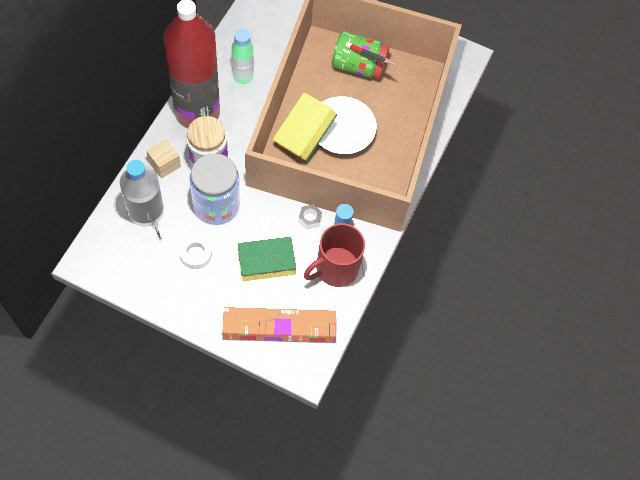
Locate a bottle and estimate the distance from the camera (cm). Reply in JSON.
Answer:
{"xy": [142, 194], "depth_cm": 155.4}

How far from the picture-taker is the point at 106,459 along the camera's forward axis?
208.7 centimetres

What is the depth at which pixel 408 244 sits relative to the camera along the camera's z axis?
235.9cm

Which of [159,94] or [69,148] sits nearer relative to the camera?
[69,148]

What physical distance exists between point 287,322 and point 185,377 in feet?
2.265

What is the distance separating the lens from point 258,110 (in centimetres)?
177.7

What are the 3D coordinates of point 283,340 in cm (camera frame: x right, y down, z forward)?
(-6.3, 17.4, 158.5)

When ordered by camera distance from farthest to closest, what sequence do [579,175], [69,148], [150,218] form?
[579,175] > [69,148] > [150,218]

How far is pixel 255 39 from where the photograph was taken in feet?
6.055

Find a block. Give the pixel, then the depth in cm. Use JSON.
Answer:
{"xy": [163, 158], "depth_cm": 167.1}

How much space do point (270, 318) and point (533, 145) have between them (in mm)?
1218

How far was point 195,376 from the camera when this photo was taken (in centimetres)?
218.0

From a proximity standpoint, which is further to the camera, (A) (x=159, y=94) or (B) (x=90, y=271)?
(A) (x=159, y=94)

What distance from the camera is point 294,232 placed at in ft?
5.494

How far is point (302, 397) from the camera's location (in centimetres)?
155.0

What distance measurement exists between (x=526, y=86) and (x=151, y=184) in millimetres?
1390

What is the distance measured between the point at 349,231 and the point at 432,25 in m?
0.460

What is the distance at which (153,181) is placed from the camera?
5.120ft

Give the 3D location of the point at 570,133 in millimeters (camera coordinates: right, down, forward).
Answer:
(693, -294, 2531)
